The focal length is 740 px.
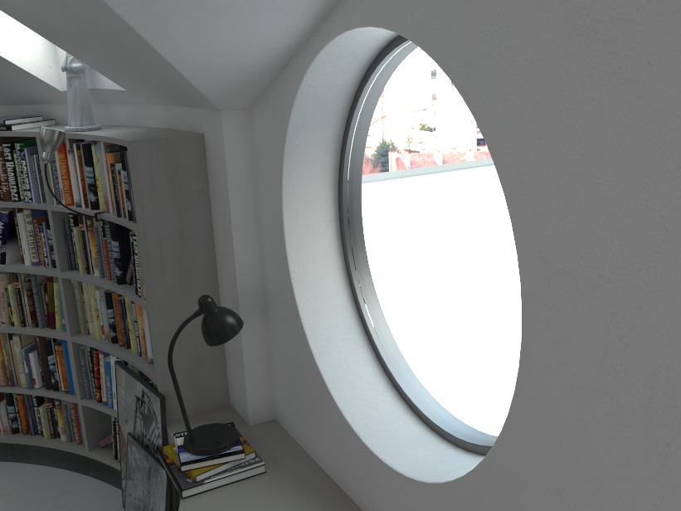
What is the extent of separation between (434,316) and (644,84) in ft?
60.5

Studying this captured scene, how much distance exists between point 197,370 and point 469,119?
89.1 feet

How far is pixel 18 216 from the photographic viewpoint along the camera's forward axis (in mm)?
4186

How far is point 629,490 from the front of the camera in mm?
1560

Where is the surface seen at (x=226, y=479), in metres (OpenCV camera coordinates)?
(-0.47, 0.92, 3.03)

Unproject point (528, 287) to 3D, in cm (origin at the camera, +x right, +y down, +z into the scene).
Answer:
(45, 8, 174)

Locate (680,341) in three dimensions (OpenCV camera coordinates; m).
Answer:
(0.64, 0.16, 1.38)

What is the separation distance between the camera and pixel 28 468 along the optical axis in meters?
4.56

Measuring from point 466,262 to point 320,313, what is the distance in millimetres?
17944

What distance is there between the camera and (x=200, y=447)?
3.07 m

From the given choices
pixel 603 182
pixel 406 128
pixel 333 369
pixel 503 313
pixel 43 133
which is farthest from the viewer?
pixel 406 128

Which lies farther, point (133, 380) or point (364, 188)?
point (364, 188)

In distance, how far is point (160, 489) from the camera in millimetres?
3502

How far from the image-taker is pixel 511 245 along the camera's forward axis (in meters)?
21.0

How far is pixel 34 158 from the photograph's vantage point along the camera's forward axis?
13.1 ft

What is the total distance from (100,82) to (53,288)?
1.23 metres

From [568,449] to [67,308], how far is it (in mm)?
3189

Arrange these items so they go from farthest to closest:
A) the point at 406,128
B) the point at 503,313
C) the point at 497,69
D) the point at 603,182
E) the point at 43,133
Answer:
the point at 406,128 → the point at 503,313 → the point at 43,133 → the point at 497,69 → the point at 603,182

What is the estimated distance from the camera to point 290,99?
278 centimetres

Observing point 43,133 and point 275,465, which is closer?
point 275,465

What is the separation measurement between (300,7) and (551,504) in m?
1.61

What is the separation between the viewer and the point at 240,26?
2342 mm
